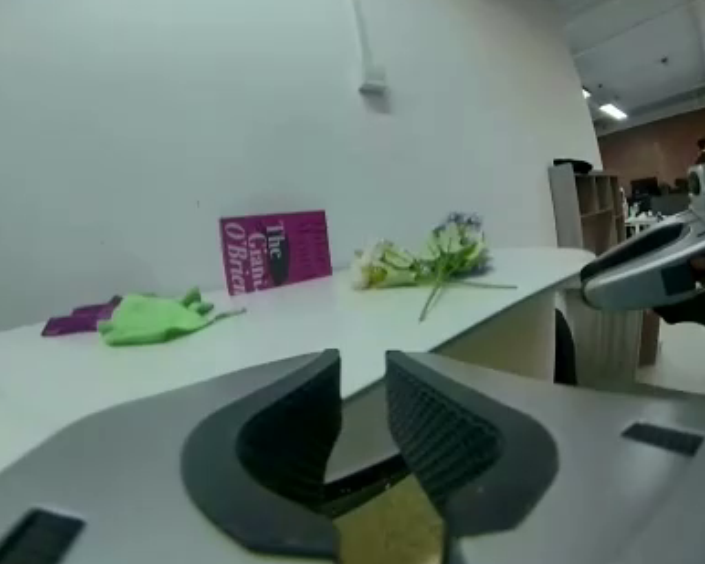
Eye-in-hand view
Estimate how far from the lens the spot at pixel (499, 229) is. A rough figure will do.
97 centimeters from the camera.
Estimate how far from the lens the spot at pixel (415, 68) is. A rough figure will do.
76 centimeters from the camera.
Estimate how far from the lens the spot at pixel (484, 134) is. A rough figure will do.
90 centimeters from the camera.
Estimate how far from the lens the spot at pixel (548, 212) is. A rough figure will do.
111 centimeters from the camera.
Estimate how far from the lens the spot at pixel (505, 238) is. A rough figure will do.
99 centimeters from the camera.
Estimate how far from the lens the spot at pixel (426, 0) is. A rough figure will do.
74 centimeters from the camera.
